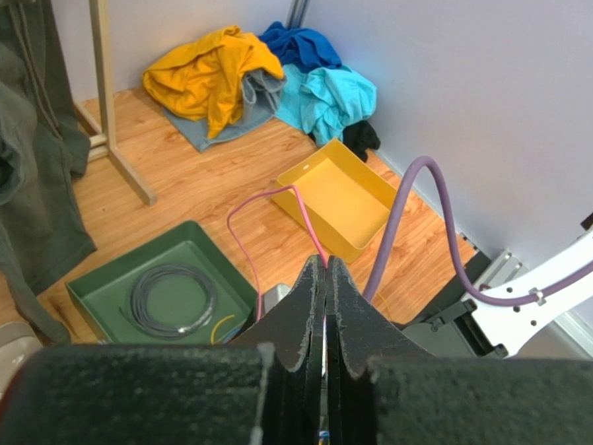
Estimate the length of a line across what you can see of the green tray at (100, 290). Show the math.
Actual span ≈ 20.6 cm
Opposite edges: (97, 336), (233, 265)
Span in pixels = √((233 − 97)² + (336 − 265)²) = 153 px
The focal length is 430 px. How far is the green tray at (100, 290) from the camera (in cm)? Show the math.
Depth = focal length × actual span / span in pixels = 430 × 20.6 / 153 = 57.9 cm
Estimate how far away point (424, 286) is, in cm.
81.4
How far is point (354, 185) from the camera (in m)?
0.91
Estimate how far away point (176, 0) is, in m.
0.79
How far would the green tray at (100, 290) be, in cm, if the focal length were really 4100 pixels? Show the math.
Depth = focal length × actual span / span in pixels = 4100 × 20.6 / 153 = 552.0 cm
